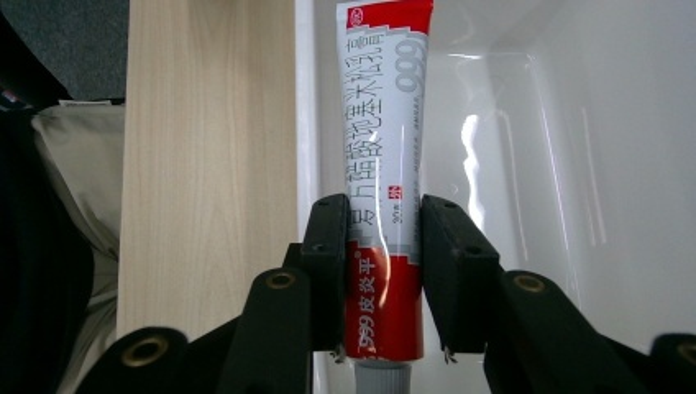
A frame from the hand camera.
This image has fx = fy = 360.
Q1. Distance of point (599, 30) from the lens? Roughly is fine. Reply in plain English.
A1. From where the picture was taken, point (599, 30) is about 23 cm away.

Q2. How much distance lies between point (563, 69) and point (77, 271), point to point? Roughly is fine. Reply in plain English.
A2. The Euclidean distance from point (563, 69) to point (77, 271) measures 44 cm.

Q3. What's the camera-distance offset of point (563, 69) beyond point (338, 201)? Roughly is fine. Reply in plain English.
A3. Taking point (338, 201) as the reference, point (563, 69) is farther away by 17 cm.

Q4. What is the depth value of point (77, 271)? Roughly is fine. Reply in plain English.
A4. The camera sees point (77, 271) at a depth of 32 cm.

Q5. I need to know which is nearer the camera, point (89, 20) or point (524, 73). Reply in plain English.
A5. In the comparison between point (89, 20) and point (524, 73), the closer to the camera is point (524, 73).

Q6. What's the distance from my viewpoint to point (489, 192)? Roughly is fine. Reply in plain English.
A6. From where the picture was taken, point (489, 192) is about 26 cm away.

Q7. Roughly how far is point (89, 20) from point (489, 192) in the actual scene? Roughly is fine. Reply in plain English.
A7. The 3D distance between point (89, 20) and point (489, 192) comes to 128 cm.

